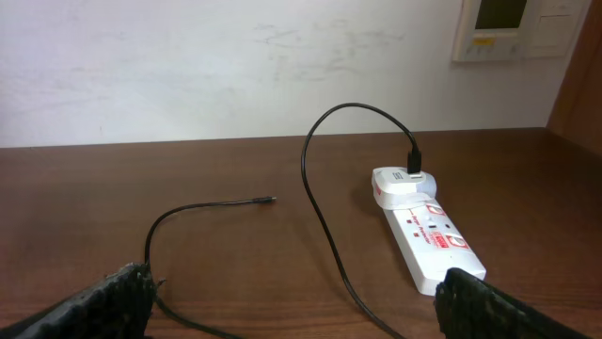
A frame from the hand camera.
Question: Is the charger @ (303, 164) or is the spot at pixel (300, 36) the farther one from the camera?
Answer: The spot at pixel (300, 36)

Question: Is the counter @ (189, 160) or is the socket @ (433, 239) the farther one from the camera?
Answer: The counter

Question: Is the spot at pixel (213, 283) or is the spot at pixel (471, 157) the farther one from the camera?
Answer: The spot at pixel (471, 157)

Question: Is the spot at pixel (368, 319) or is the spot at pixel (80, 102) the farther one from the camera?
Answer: The spot at pixel (80, 102)

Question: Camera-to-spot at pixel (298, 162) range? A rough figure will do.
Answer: 0.53 meters

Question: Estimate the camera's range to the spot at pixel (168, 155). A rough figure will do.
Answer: 0.56 meters

